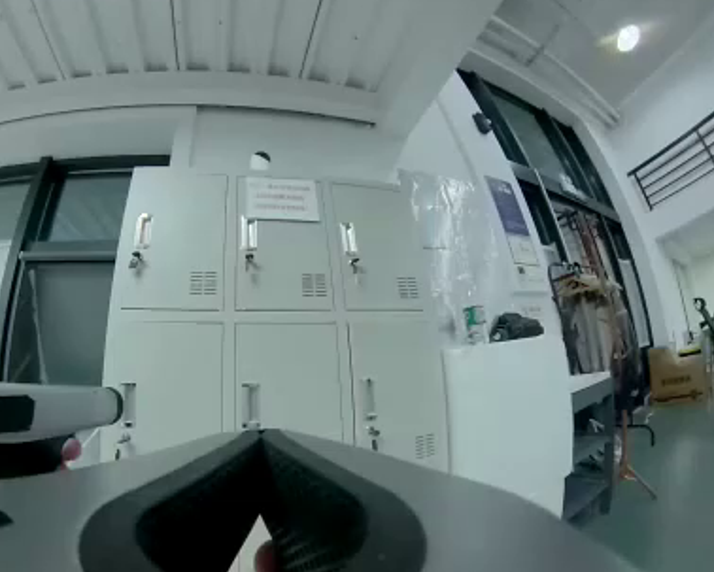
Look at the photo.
- How far off is pixel <293, 357> from whoever took this picture?
- 26.6 inches
- For my depth test, please say which of the lockers seen at <255, 321> and pixel <169, 357> is the farther object.
- the lockers seen at <255, 321>
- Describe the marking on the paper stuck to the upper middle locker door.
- lines of reddish printed text
- Distance from pixel <74, 257> to pixel <514, 457>?
- 81.0 inches
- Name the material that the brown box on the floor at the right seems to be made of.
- cardboard
- In the actual world, pixel <293, 357> is how far from the lockers seen at <255, 321>?
- 5.1 inches
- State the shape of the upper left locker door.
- It is an upright rectangle.
